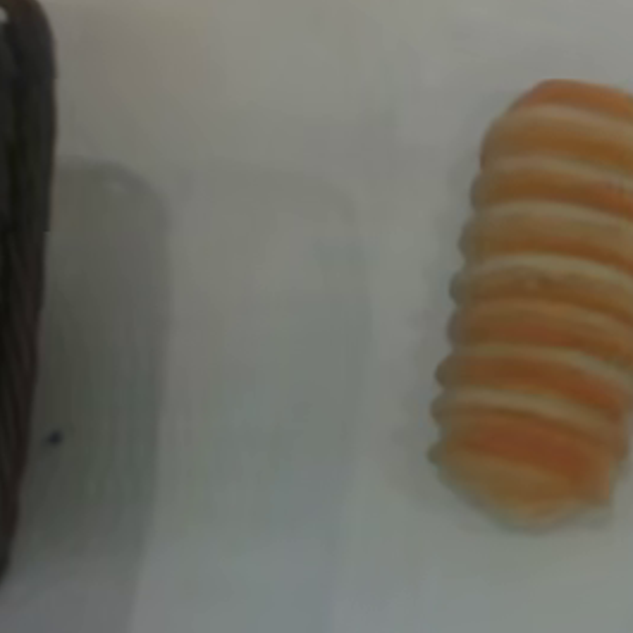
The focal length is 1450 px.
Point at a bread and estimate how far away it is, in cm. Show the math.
Position in the image: (552, 295)
Endpoints: (518, 524), (591, 83)
Span in the image = sqrt((591 - 518)^2 + (524 - 83)^2) = 447 px
Physical span: about 14.4 cm
Distance from the camera = focal length * physical span / span in the image = 1450 * 14.4 / 447 = 46.7 cm
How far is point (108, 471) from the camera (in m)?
0.466
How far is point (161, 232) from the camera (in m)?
0.498
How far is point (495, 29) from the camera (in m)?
0.515
